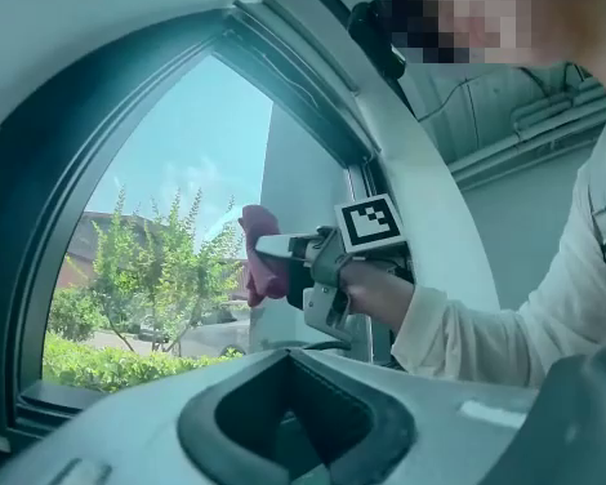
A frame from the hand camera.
please estimate depth for the spot at pixel (329,111)
(Unit: millimetres) Answer in JSON. Answer: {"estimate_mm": 585}
What is the depth value of the spot at pixel (267,249)? (Unit: millimetres) Answer in JSON. Answer: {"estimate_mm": 253}
Less than 100 millimeters from the camera: is that where the spot at pixel (373,299) is? Answer in JSON. Answer: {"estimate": false}
At what distance from the camera does the spot at pixel (446,266) appear? (Unit: millimetres) Answer in JSON. Answer: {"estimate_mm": 516}
